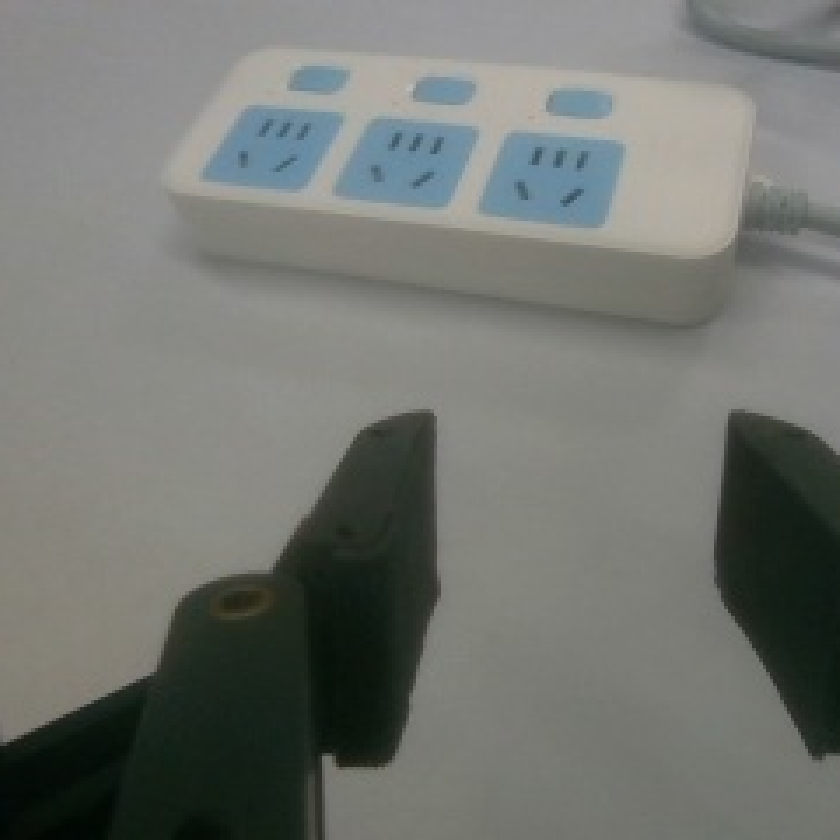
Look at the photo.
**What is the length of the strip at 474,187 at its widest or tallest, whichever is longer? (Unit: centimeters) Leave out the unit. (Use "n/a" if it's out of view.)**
16.4

